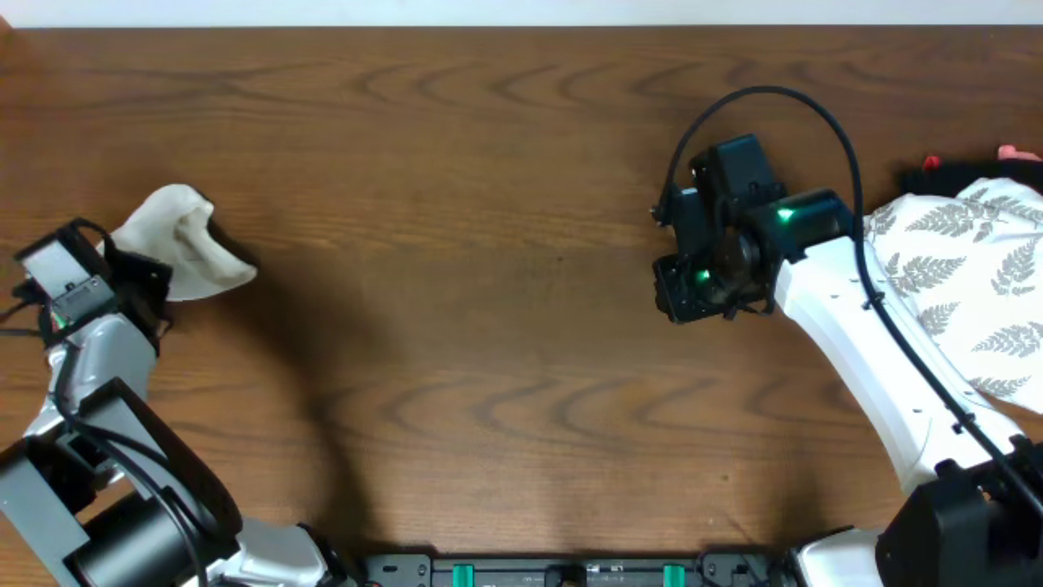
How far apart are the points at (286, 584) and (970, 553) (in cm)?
50.3
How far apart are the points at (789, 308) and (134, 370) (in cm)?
50.1
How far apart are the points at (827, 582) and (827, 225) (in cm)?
31.8
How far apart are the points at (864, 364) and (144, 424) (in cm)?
45.3
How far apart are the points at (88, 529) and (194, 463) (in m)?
0.069
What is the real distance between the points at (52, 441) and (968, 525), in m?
0.540
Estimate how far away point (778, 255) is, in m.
0.529
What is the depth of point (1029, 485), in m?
0.446
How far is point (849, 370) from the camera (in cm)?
50.0
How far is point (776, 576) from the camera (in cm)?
71.0
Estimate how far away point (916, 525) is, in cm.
42.9
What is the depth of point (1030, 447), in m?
0.418
